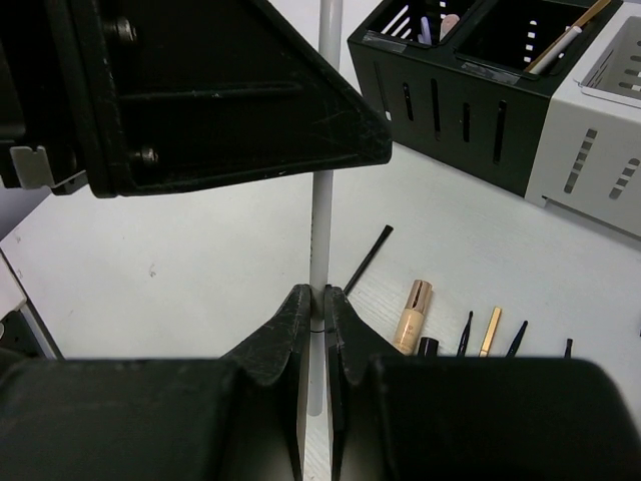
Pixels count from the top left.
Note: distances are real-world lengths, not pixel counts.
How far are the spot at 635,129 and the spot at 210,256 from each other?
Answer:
0.397 m.
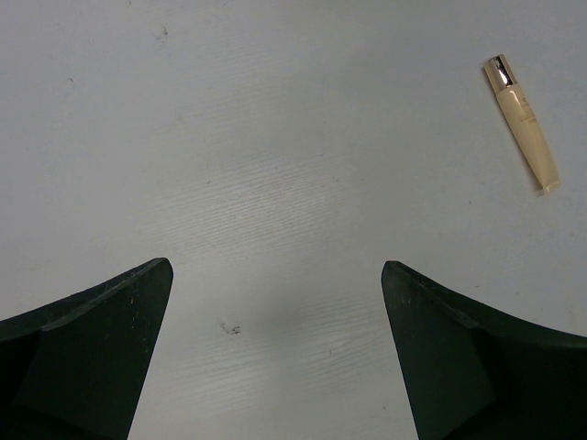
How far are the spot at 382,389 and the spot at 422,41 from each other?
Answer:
0.309 m.
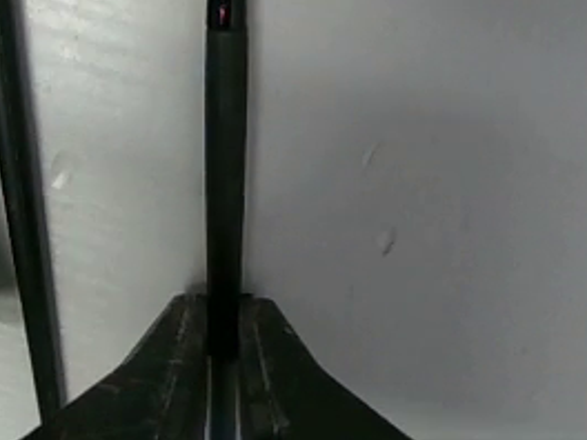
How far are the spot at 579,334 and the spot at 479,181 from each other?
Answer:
0.035 m.
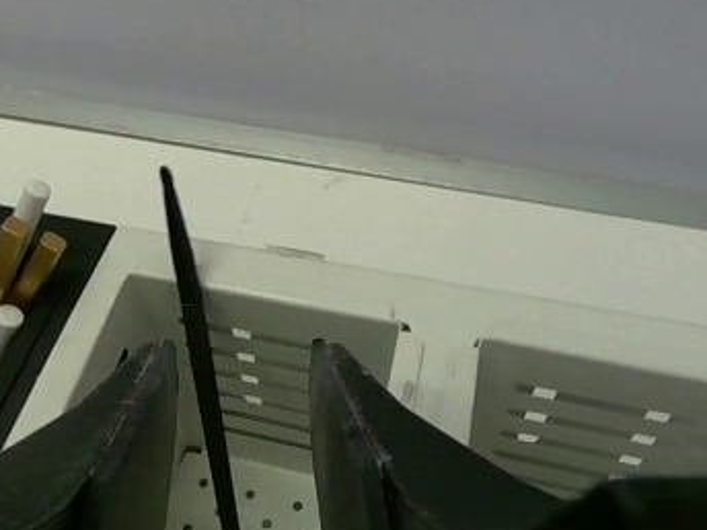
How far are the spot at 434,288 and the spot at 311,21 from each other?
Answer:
0.220 m.
